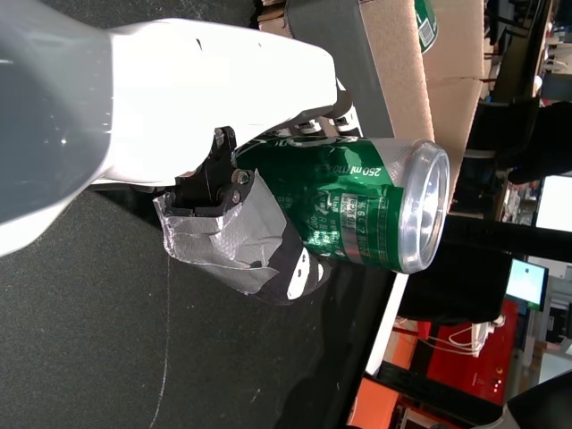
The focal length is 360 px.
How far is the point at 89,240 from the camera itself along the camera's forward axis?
150 millimetres

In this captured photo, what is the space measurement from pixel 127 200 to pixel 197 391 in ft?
0.429

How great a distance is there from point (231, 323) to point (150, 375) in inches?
2.46

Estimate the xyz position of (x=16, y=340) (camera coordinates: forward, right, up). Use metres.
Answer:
(0.132, -0.104, -0.047)

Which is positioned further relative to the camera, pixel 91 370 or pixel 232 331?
pixel 232 331

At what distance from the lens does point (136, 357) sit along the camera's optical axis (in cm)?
17.8

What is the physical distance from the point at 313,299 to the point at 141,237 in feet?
0.660

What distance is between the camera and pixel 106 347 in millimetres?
163

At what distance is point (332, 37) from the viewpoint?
189mm

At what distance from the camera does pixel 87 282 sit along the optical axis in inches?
5.95

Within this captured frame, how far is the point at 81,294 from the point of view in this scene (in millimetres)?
150

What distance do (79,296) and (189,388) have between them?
98 mm

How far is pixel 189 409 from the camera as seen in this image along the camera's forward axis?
215 millimetres

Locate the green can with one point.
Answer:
(357, 210)

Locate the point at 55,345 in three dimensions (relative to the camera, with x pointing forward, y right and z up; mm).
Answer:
(144, -98, -54)

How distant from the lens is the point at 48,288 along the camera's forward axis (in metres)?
0.138

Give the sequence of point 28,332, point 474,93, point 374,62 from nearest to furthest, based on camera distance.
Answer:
point 28,332, point 374,62, point 474,93
